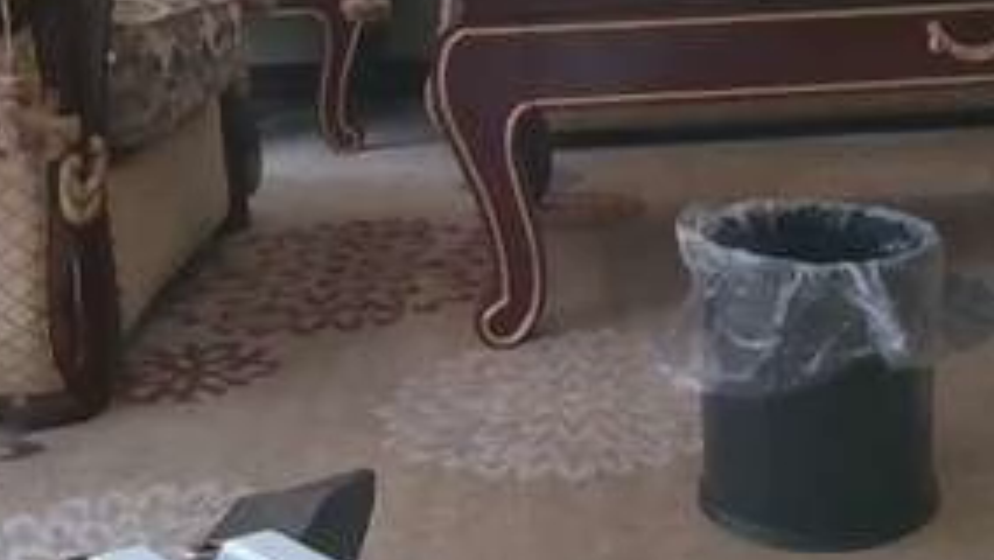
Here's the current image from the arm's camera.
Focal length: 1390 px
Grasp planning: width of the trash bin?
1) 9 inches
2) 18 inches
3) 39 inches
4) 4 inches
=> 1
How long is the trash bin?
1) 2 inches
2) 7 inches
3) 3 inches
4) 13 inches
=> 4
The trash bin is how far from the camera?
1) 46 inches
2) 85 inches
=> 1
